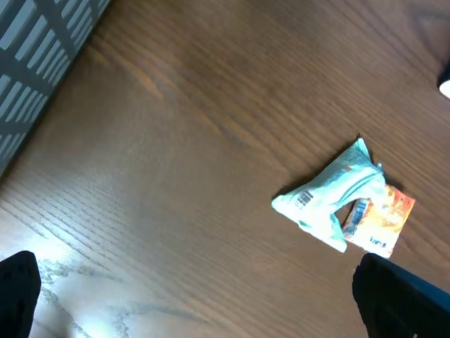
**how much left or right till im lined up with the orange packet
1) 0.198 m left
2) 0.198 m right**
2)

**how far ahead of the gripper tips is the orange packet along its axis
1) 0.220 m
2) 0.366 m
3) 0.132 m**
1)

